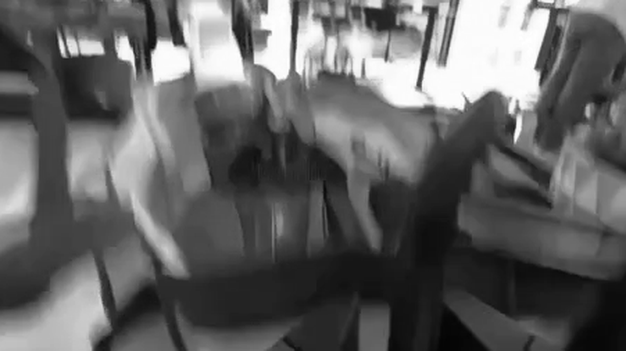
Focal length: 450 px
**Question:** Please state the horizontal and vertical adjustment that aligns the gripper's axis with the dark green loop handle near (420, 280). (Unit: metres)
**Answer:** 0.003 meters to the right and 0.012 meters up

